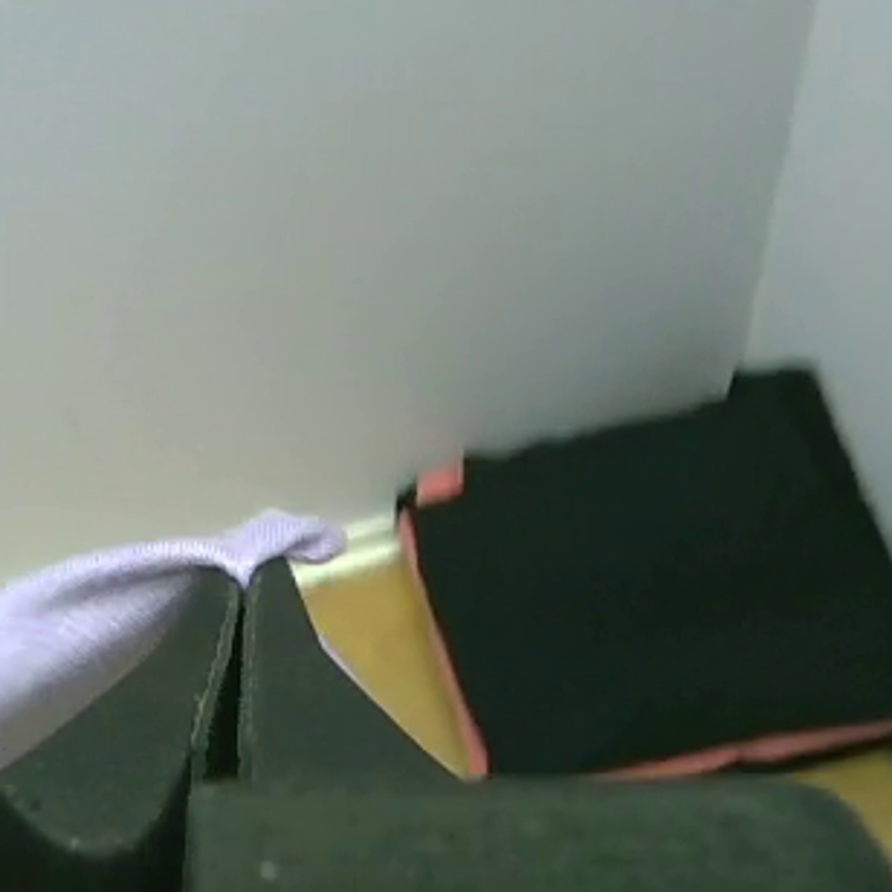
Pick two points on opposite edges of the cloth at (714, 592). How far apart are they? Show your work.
Real size: about 26.1 cm
Edges: (449, 674), (881, 541)
Size in the image = sqrt((881 - 449)^2 + (674 - 541)^2) = 452 px
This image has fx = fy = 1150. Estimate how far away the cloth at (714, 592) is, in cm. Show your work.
Distance from the camera = focal length * real size / size in the image = 1150 * 26.1 / 452 = 66.4 cm
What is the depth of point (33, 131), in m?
0.525
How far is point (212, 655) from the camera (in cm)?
11.1
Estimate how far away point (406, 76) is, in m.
0.551
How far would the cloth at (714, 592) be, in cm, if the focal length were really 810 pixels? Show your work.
Distance from the camera = focal length * real size / size in the image = 810 * 26.1 / 452 = 46.8 cm
